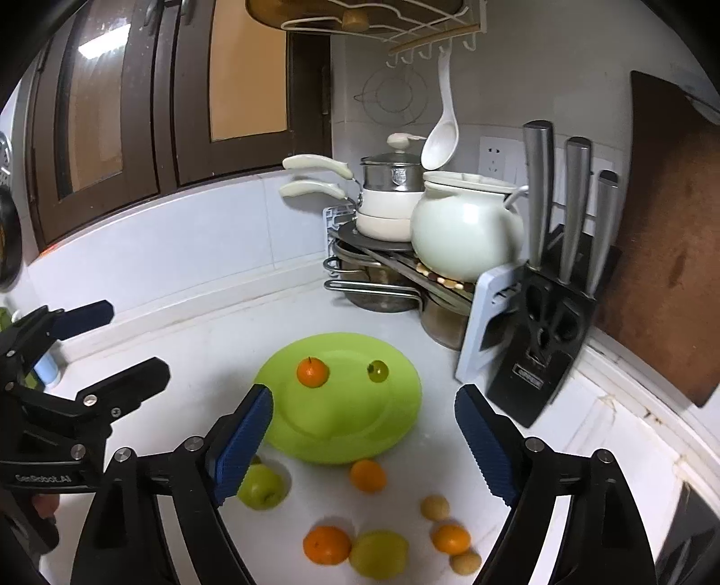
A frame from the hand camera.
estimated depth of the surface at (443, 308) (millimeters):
405
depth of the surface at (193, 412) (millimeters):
318
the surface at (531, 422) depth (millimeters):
283
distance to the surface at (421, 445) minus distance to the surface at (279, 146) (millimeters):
-225
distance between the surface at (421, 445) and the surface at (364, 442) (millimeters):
68
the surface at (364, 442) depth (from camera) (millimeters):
283
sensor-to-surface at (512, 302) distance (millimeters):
327
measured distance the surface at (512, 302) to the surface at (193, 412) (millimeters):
460
